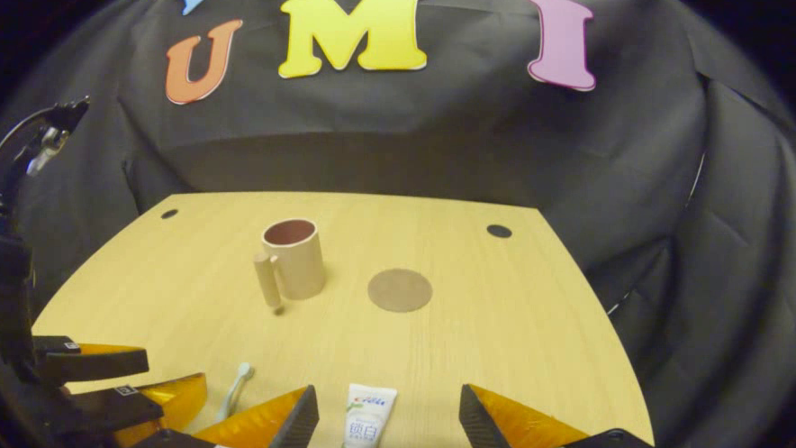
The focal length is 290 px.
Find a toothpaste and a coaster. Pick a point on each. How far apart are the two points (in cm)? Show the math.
Toothpaste: pixel (370, 399), depth: about 25.5 cm
Coaster: pixel (398, 287), depth: about 43.1 cm
Difference across the image: about 11.4 cm
Depth difference = 43.1 - 25.5 = 17.6 cm
Total distance = sqrt(difference across the image^2 + depth difference^2) = sqrt(11.4^2 + 17.6^2) = 21.0 cm
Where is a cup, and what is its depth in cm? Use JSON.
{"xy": [290, 264], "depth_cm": 36.4}
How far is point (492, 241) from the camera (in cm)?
55.5
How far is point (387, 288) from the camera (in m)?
0.43
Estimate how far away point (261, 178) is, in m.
0.68
